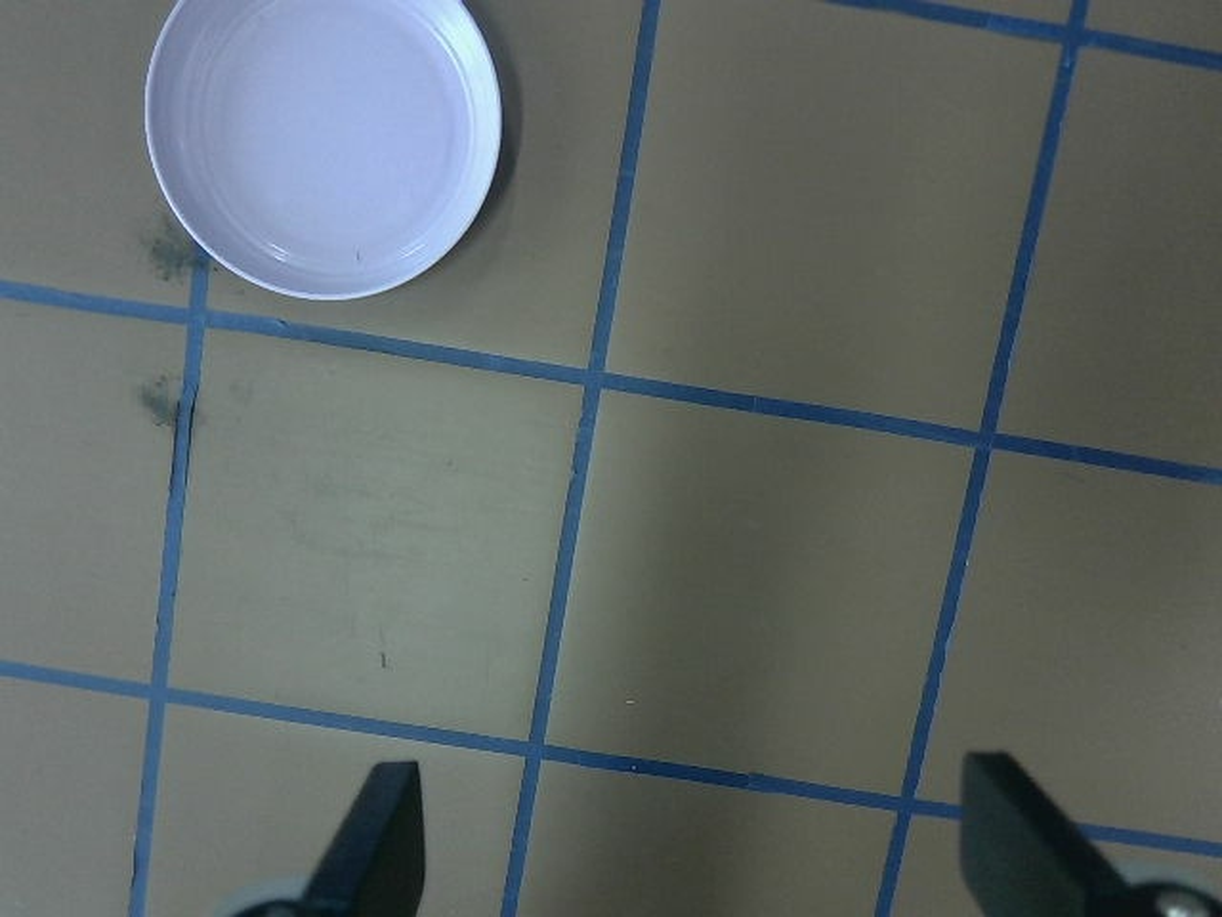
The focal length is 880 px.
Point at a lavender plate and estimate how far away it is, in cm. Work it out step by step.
Pixel: (327, 144)
Opposite edges: (147, 149), (499, 149)
Size in the image = 499 - 147 = 352 px
Real size ≈ 19.5 cm
Distance from the camera = focal length * real size / size in the image = 880 * 19.5 / 352 = 48.8 cm
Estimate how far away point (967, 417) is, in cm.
53.6
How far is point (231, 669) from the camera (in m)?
0.56
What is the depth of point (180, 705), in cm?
55.8
